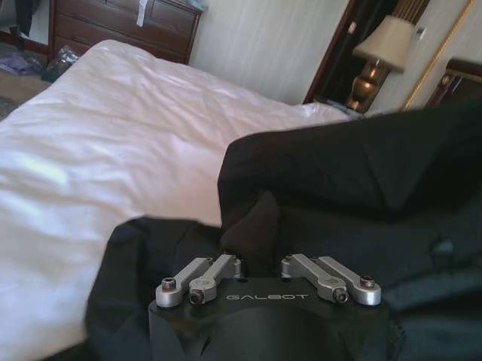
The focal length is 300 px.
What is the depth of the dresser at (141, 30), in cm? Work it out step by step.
Physical size ≈ 119.0 cm
Edges: (50, 27), (195, 32)
Apparent size = sqrt((195 - 50)^2 + (32 - 27)^2) = 145 px
Depth = focal length * physical size / apparent size = 300 * 119.0 / 145 = 246.2 cm
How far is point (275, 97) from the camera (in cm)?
365.0
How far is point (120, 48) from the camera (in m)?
1.261
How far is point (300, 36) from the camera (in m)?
3.347
